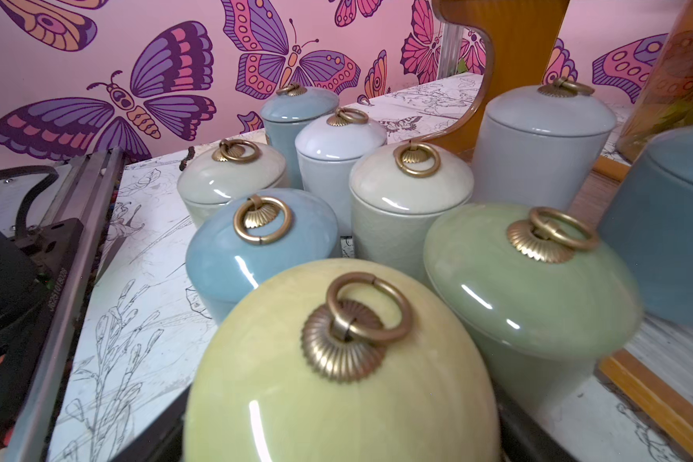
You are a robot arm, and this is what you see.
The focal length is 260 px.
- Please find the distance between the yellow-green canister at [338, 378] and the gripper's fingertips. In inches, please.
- 1.8 in
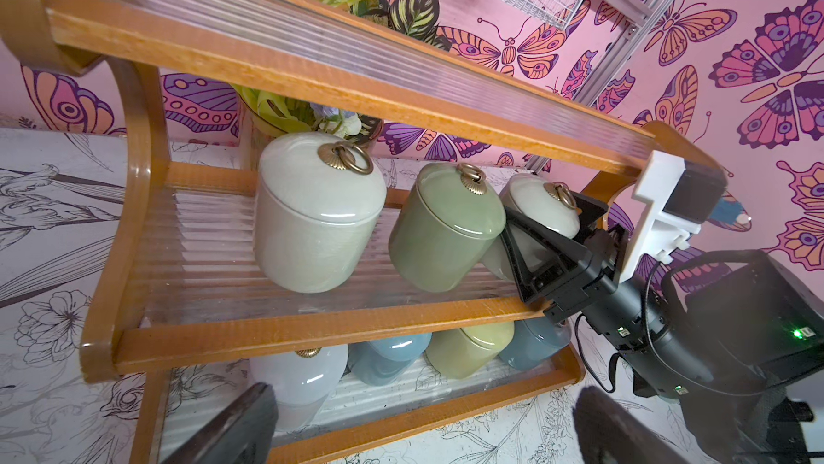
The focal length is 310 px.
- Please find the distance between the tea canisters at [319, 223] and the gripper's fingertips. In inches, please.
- 4.1 in
